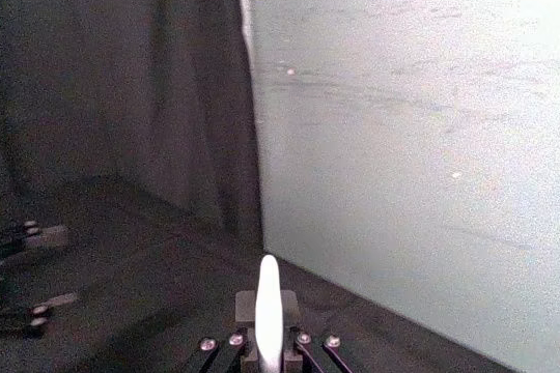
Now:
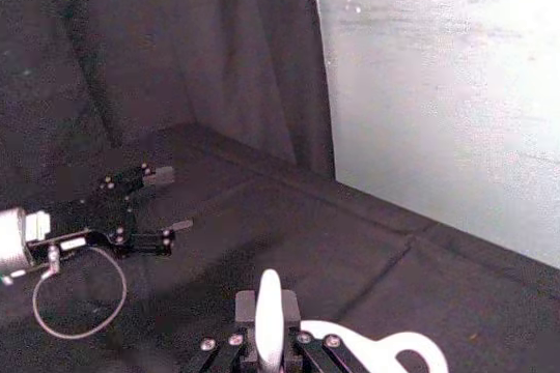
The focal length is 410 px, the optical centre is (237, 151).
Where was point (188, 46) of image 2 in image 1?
[114, 93]
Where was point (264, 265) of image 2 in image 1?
[165, 347]
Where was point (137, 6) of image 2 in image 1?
[60, 47]
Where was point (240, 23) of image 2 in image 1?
[171, 75]
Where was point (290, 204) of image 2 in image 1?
[205, 272]
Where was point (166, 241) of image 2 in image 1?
[38, 321]
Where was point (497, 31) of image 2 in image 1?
[419, 102]
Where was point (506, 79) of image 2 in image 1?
[428, 149]
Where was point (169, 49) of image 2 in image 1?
[93, 94]
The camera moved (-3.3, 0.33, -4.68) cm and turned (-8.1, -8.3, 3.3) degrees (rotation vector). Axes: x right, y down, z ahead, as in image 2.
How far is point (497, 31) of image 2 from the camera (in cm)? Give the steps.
In image 1: (419, 102)
Lens distortion: small
With the camera's turn undone = (419, 102) rotated by (8.1, 8.3, -3.3) degrees = (497, 22)
Shift in y = 22 − 31 = -9 px, too small to triangulate
Estimated depth ≈ 62.1 cm
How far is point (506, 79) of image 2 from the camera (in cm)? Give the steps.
In image 1: (428, 149)
Lens distortion: small
With the camera's turn undone = (428, 149) rotated by (8.1, 8.3, -3.3) degrees = (507, 74)
Shift in y = 74 − 79 = -5 px, too small to triangulate
Estimated depth ≈ 63.7 cm
